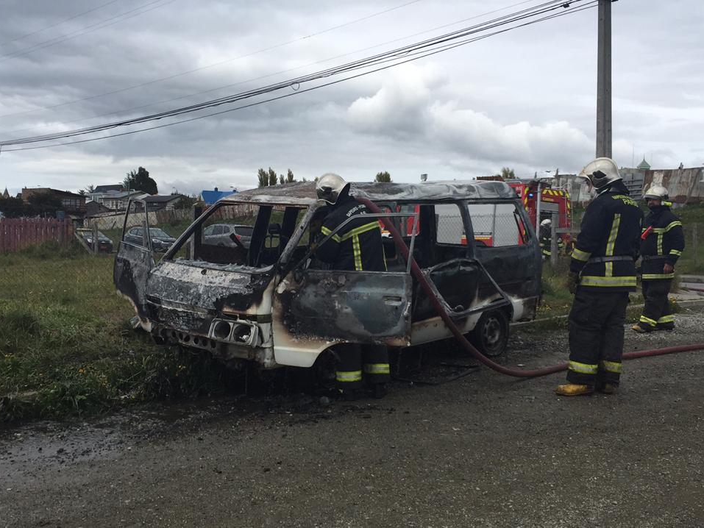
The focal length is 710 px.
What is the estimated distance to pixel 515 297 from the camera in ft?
24.3

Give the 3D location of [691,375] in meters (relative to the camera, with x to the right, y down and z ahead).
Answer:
(3.11, 1.02, 6.64)

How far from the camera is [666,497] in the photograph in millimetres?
3764

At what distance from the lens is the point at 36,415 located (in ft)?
16.9

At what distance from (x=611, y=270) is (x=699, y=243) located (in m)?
26.6

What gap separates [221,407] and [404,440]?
1565 mm

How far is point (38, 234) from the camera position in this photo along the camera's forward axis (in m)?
20.6

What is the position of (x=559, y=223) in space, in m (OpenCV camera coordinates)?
(5.28, -1.02, 18.34)

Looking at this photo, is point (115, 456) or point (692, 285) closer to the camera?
point (115, 456)

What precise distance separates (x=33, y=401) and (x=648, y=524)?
4.15 m

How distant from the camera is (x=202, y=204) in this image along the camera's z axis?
7193 mm

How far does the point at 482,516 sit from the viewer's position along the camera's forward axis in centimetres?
348

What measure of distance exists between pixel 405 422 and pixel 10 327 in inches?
158

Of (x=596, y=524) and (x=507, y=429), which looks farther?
(x=507, y=429)

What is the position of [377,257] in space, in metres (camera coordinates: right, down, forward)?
(0.20, -0.05, 5.60)

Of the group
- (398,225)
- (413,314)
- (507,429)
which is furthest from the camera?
(398,225)

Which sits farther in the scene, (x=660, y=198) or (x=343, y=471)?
(x=660, y=198)

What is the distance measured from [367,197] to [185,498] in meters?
3.09

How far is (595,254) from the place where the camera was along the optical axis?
19.4ft

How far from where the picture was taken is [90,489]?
376 centimetres

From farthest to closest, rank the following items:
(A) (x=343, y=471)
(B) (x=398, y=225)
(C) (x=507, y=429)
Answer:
1. (B) (x=398, y=225)
2. (C) (x=507, y=429)
3. (A) (x=343, y=471)

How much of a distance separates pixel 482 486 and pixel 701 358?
4564 mm

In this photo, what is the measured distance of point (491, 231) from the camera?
8.57 m
